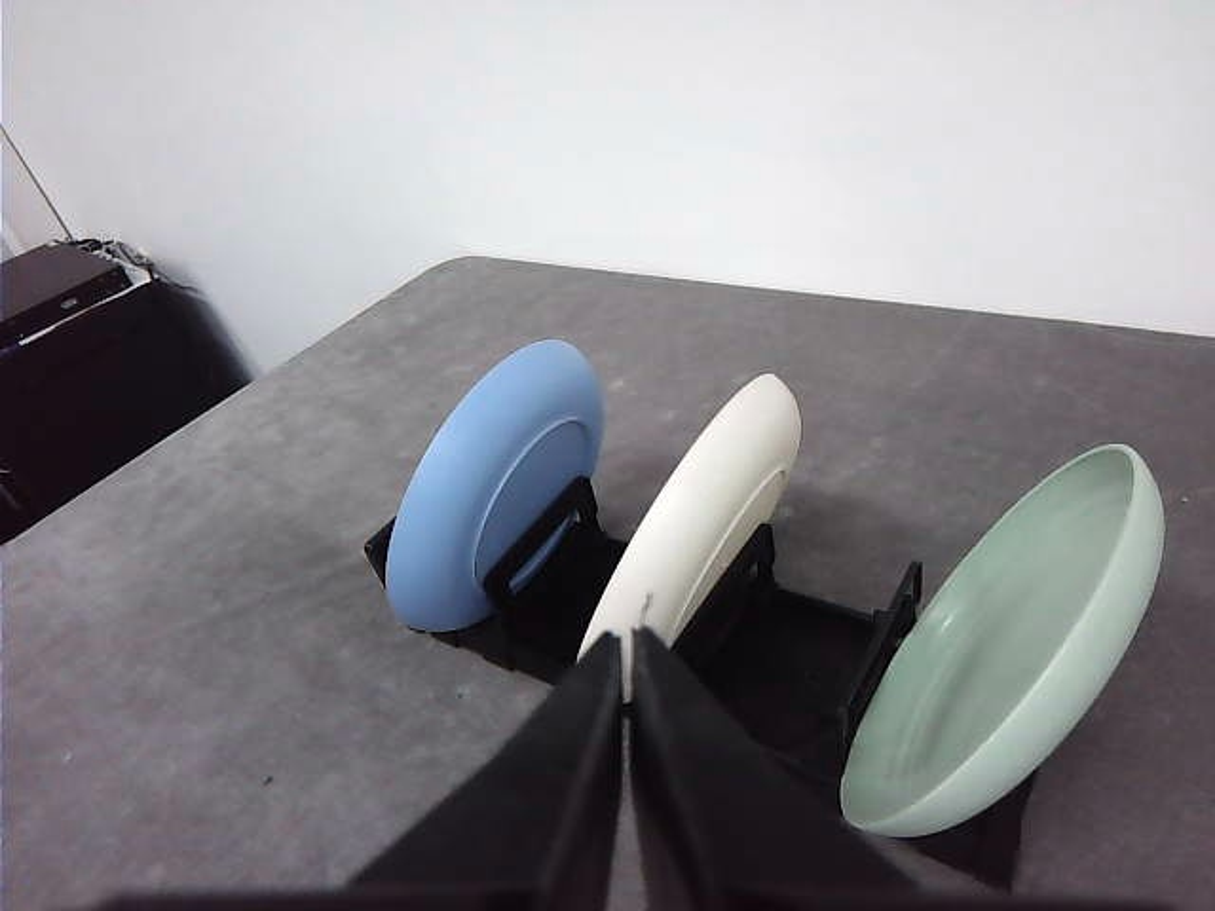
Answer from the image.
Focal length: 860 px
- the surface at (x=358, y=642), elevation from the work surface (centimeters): 0.0
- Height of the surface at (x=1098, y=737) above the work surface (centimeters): 0.0
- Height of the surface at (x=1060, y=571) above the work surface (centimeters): 9.5
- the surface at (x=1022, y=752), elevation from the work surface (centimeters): 13.0
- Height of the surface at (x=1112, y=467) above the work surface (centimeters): 14.7
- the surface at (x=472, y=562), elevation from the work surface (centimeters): 9.8
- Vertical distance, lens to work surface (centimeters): 41.2
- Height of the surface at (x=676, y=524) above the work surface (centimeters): 17.8
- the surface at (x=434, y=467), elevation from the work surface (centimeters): 16.9
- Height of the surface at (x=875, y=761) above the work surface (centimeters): 2.9
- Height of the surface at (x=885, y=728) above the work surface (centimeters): 2.7
